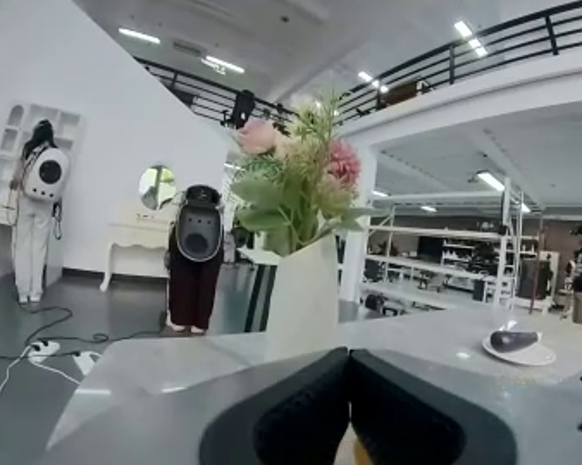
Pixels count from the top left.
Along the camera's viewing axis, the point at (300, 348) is 9.3 inches out.
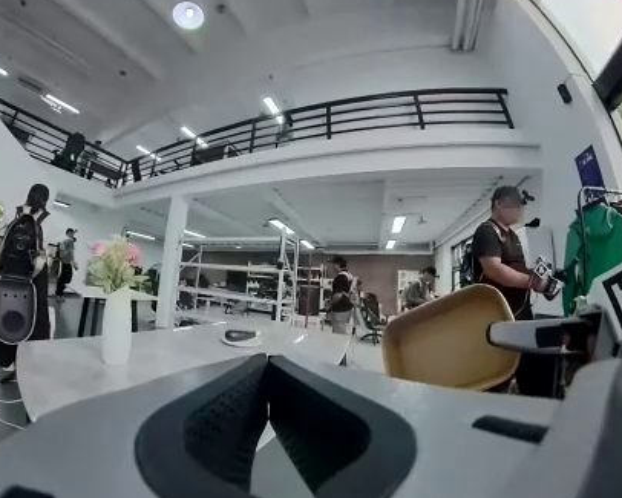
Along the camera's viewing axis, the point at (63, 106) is 138.1 inches out.
